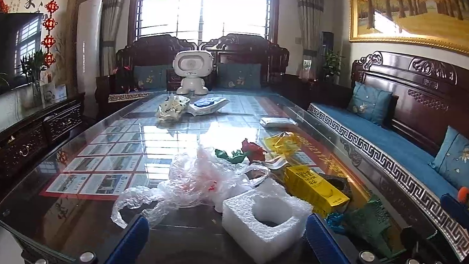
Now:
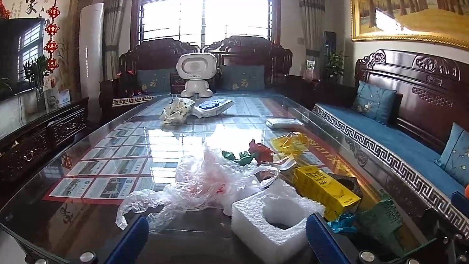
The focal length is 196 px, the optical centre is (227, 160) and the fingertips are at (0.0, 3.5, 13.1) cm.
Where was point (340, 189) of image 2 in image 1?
[329, 189]
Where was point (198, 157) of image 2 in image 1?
[192, 155]
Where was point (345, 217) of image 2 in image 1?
[333, 217]
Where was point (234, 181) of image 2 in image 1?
[226, 180]
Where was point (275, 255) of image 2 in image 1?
[263, 252]
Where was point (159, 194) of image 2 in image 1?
[153, 191]
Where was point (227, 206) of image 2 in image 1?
[218, 203]
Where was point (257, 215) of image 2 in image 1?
[247, 212]
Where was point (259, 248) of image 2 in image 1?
[248, 245]
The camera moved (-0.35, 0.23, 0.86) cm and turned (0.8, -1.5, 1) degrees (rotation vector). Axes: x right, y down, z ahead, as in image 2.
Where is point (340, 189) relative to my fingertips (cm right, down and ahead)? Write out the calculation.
Match in image 1: (329, 189)
Lens distortion: too large to triangulate
Depth ~ 26.8 cm
Right of the camera ~ 17.7 cm
Down from the camera ~ 4.4 cm
Offset = (right, down, depth) - fingertips = (17.7, 4.4, 26.8) - (0.0, 3.5, 13.1) = (17.7, 0.9, 13.7) cm
Between the fingers? no
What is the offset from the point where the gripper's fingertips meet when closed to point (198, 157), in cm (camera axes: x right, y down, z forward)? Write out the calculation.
Match in image 1: (192, 155)
Lens distortion: small
Without the rotation = (192, 155) rotated by (-0.8, 1.5, -1) degrees = (197, 158)
Shift in x = 197 - 198 = -1 px, too small to triangulate
Depth ~ 33.3 cm
Right of the camera ~ -4.9 cm
Down from the camera ~ -0.7 cm
Offset = (right, down, depth) - fingertips = (-4.9, -0.7, 33.3) - (0.0, 3.5, 13.1) = (-4.9, -4.2, 20.2) cm
Between the fingers? no
